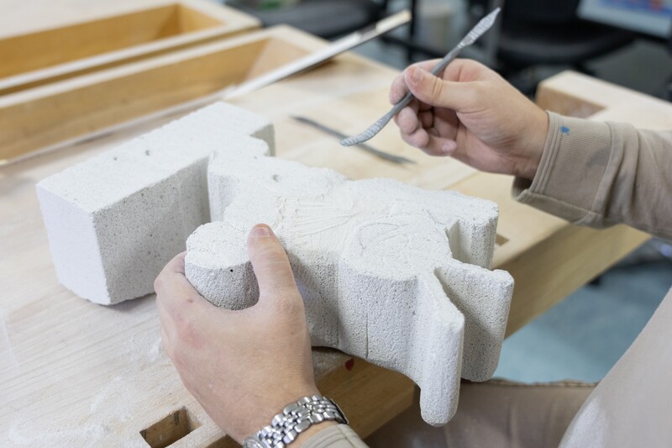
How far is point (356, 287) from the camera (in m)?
0.695
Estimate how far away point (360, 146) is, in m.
1.134
